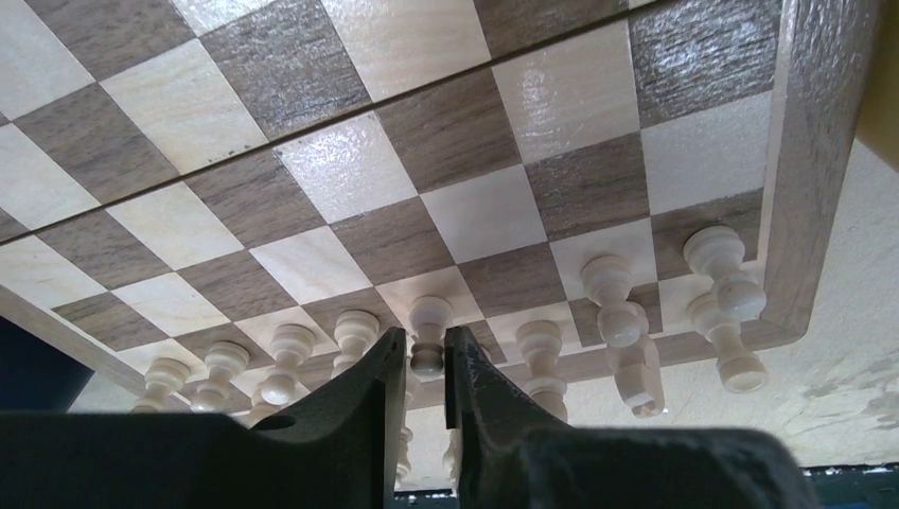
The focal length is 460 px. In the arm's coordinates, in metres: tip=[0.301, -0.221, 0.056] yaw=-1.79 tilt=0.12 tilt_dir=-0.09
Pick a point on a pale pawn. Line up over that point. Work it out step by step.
Pale pawn: at (429, 319)
Where the gripper would land: (432, 336)
Offset right in the picture ≈ -0.002 m
Offset up in the picture ≈ -0.005 m, ignoring height (the point only appears above the landing spot because of the viewpoint)
Picture right, in the arm's axes = (cos(yaw), sin(yaw)) = (cos(-1.79), sin(-1.79)) = (-0.217, -0.976)
Picture up, in the arm's axes = (-sin(yaw), cos(yaw)) = (0.976, -0.217)
Move = offset right × picture right + offset up × picture up = -0.002 × (-0.217, -0.976) + (-0.005) × (0.976, -0.217) = (-0.004, 0.003) m
Goal = tip + move = (0.301, -0.221) + (-0.004, 0.003) = (0.297, -0.218) m
Distance to move = √((-0.004)² + 0.003²) = 0.005 m
Lined up before moving (within 0.02 m)? 0.005 < 0.02, so yes
